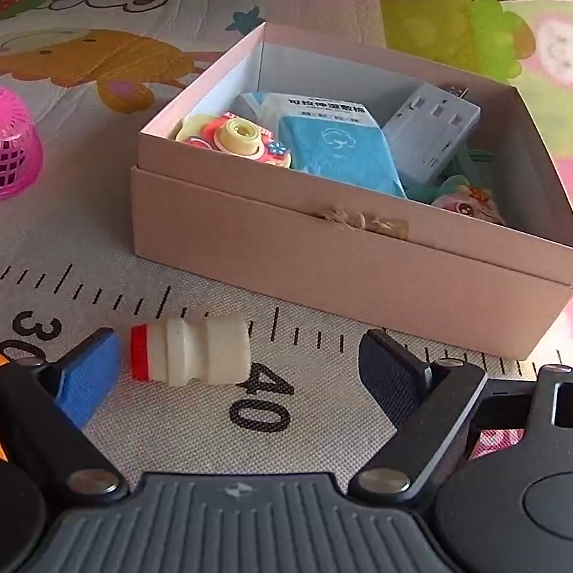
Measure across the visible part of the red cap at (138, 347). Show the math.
True size ≈ 2.1 cm
Edge pixels: (137, 325), (140, 380)
Size in the image = sqrt((140 - 137)^2 + (380 - 325)^2) = 55 px
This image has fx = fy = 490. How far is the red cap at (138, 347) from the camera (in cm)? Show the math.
Depth = focal length * true size / size in the image = 490 * 2.1 / 55 = 18.7 cm
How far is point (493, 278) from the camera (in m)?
0.182
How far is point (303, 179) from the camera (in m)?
0.187
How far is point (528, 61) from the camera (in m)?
0.386
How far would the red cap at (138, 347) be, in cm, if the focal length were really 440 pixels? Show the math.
Depth = focal length * true size / size in the image = 440 * 2.1 / 55 = 16.8 cm
